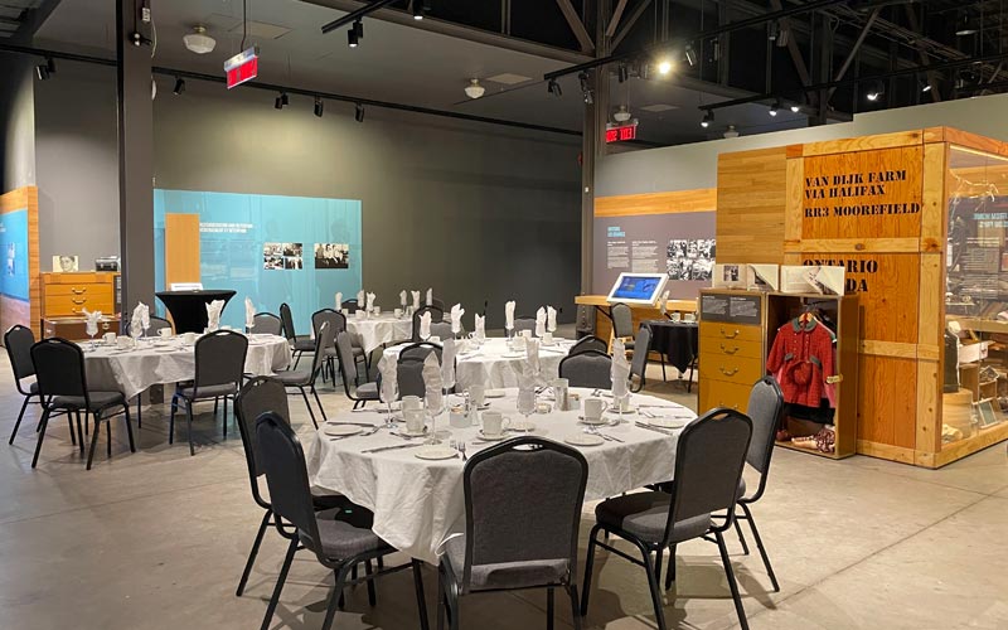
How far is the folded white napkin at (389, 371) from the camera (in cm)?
389.5
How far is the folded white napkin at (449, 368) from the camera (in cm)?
428.5
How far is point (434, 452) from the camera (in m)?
3.234
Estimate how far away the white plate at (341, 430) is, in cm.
366.2
